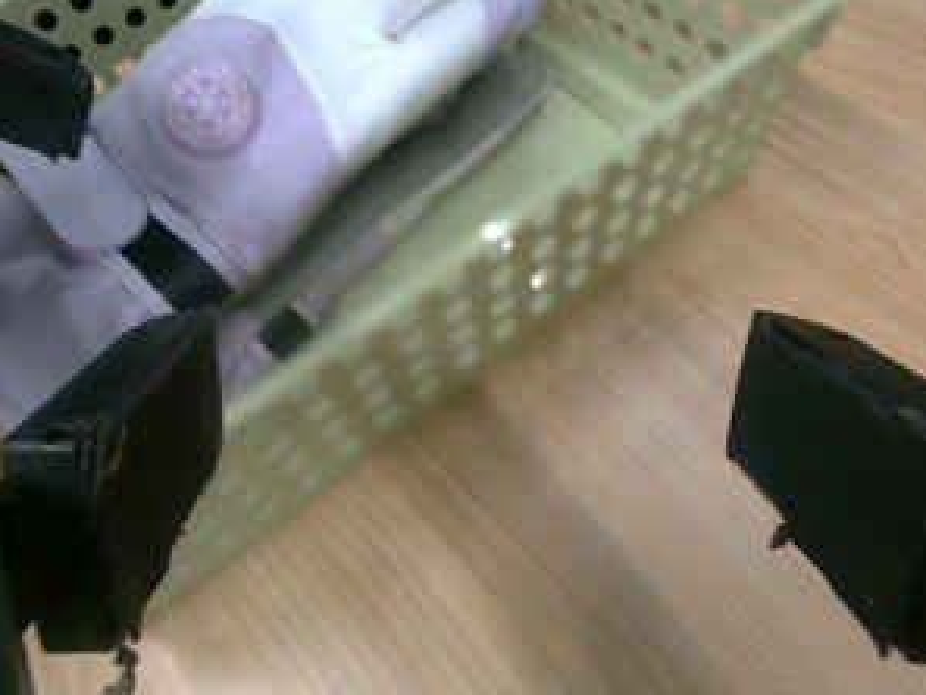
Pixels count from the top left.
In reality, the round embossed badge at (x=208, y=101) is 0.03 m wide.
